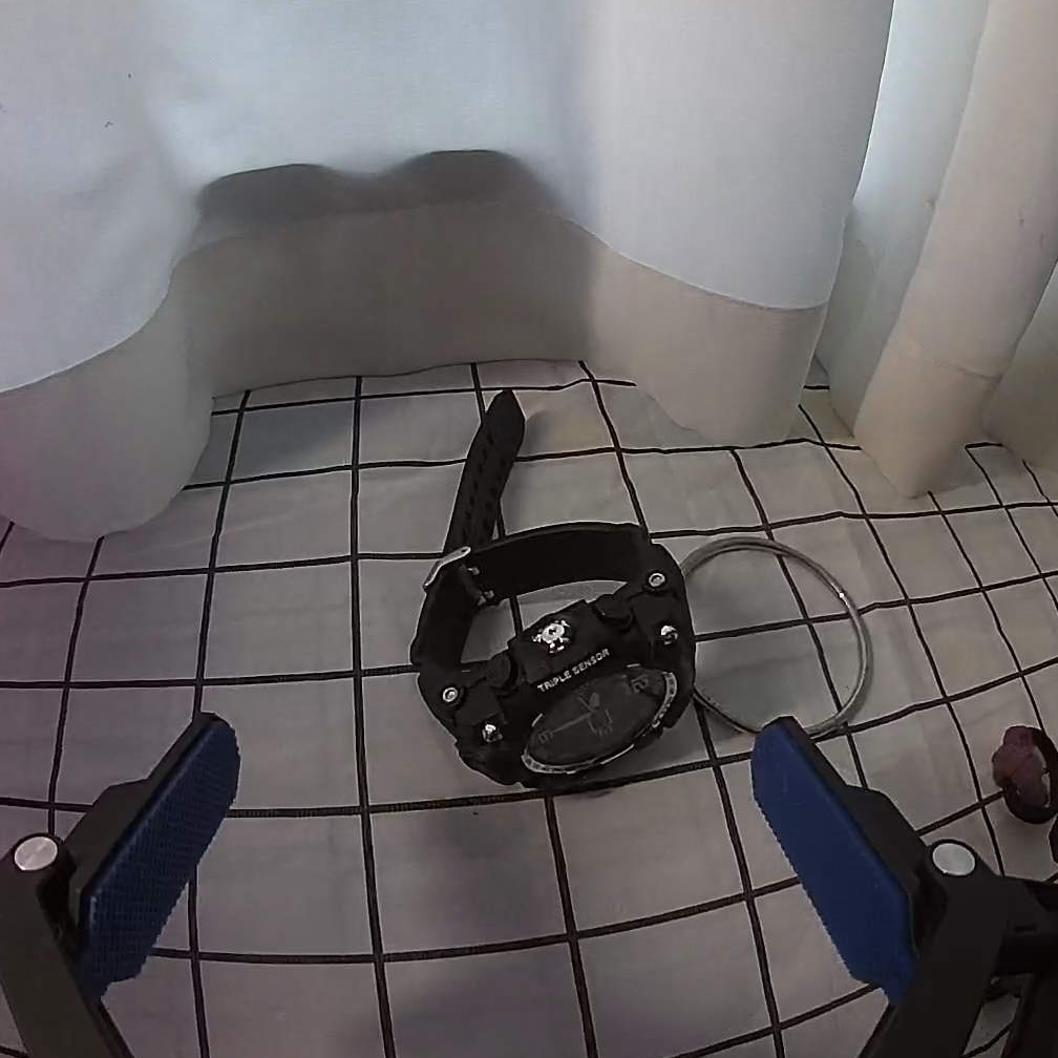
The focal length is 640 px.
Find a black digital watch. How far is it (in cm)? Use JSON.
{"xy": [597, 678], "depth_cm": 13.3}
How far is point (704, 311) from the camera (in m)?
0.193
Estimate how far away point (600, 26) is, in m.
0.137
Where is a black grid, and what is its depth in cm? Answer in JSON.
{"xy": [970, 569], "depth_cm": 21.1}
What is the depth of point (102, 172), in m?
0.128
